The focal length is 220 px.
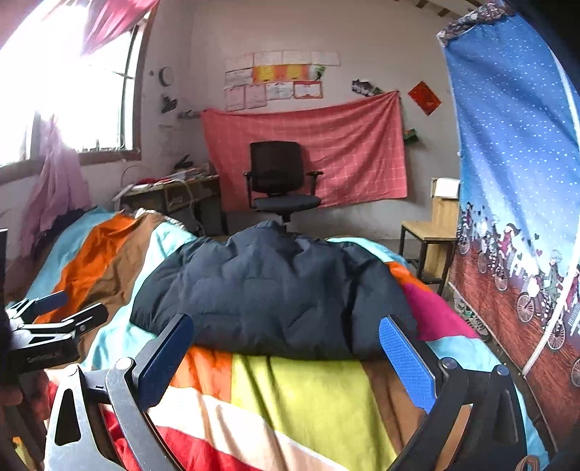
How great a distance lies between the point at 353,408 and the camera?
0.226 meters

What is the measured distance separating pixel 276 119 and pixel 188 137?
857 mm

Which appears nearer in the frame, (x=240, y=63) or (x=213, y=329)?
(x=213, y=329)

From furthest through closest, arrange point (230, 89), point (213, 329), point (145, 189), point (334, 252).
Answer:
point (230, 89) > point (145, 189) > point (334, 252) > point (213, 329)

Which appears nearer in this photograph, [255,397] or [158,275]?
[255,397]

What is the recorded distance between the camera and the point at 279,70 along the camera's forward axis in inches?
63.55

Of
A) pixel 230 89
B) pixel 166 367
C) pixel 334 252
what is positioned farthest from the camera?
pixel 230 89

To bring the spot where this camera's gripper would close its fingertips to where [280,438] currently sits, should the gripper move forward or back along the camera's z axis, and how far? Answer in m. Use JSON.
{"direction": "forward", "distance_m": 0.069}

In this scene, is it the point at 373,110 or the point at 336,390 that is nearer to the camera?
the point at 336,390

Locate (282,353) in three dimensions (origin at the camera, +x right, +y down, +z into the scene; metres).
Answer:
(-0.007, 0.150, 0.300)

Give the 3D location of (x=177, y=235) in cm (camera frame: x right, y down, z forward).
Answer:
(-39.2, -5.4, 72.9)

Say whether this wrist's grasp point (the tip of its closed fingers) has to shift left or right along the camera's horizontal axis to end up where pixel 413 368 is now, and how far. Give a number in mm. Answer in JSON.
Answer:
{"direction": "right", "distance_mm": 48}

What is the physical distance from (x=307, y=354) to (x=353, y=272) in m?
0.157

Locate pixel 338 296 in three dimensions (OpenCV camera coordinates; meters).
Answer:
(0.074, 0.067, 0.316)

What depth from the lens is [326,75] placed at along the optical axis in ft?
5.334

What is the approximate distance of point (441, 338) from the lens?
314 millimetres

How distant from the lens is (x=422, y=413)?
20.2cm

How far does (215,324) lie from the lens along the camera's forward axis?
11.97 inches

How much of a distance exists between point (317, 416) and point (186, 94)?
2486mm

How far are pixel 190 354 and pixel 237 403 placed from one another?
5.43 inches

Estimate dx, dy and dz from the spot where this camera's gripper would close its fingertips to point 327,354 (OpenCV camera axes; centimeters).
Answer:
(5.6, 11.0, 15.9)

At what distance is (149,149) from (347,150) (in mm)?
1683

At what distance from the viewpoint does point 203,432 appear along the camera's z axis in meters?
0.197

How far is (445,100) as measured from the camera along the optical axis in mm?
1583

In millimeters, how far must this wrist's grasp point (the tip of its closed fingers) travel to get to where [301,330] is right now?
175

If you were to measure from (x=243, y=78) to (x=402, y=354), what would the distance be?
7.737 ft

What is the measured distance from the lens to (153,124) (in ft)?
4.147
